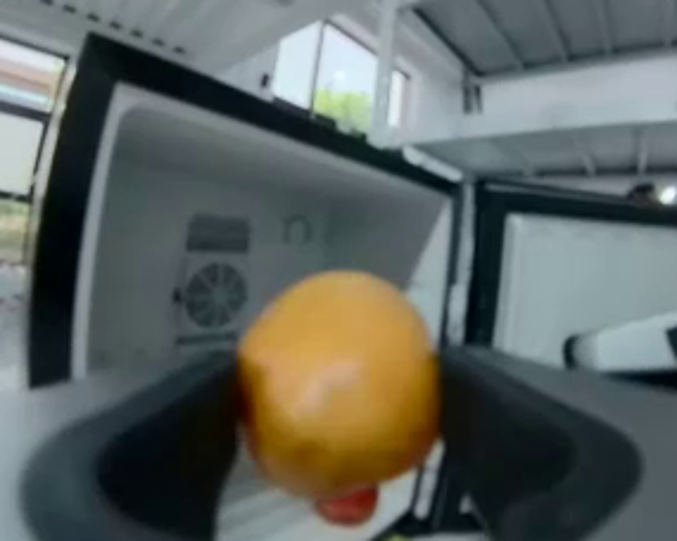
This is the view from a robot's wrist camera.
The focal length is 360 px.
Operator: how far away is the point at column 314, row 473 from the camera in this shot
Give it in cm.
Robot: 9.2 cm
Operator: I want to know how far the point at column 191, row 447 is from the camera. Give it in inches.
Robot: 3.0 in
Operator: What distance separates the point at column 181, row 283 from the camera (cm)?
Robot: 39.9 cm
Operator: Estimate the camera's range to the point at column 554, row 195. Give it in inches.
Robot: 15.2 in
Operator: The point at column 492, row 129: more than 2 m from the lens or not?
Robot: Nope
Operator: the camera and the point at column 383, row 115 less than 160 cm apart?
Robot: Yep
